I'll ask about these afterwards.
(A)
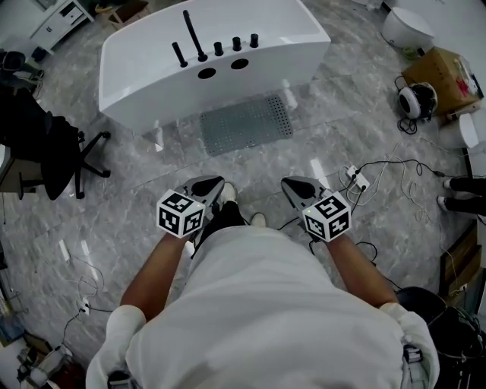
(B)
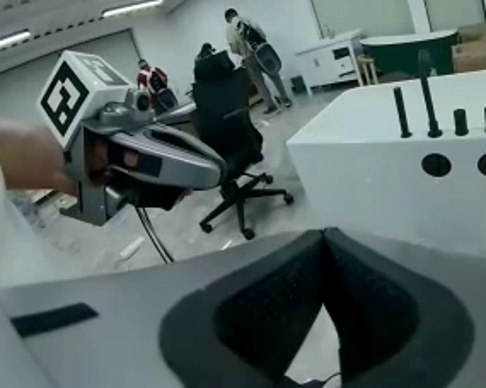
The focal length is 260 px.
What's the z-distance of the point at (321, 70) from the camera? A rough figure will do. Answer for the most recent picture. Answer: 11 feet
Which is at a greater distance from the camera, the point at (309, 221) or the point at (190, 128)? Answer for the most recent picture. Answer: the point at (190, 128)
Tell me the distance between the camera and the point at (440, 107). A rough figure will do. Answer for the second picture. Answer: 3 feet
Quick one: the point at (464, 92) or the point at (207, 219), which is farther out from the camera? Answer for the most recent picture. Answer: the point at (207, 219)
